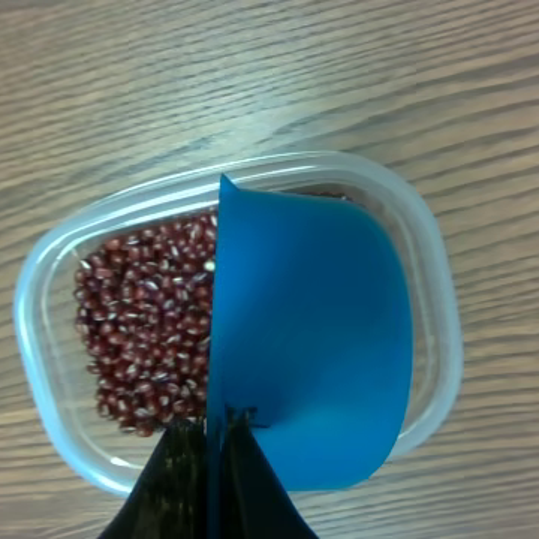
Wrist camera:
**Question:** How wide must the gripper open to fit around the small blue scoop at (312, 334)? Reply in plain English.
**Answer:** In reality, the small blue scoop at (312, 334) is 4 centimetres wide.

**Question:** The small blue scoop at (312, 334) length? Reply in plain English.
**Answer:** The longest side of the small blue scoop at (312, 334) is approximately 7 centimetres.

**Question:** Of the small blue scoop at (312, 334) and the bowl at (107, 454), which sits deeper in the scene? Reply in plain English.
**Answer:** Of the small blue scoop at (312, 334) and the bowl at (107, 454), the camera is farther from the bowl.

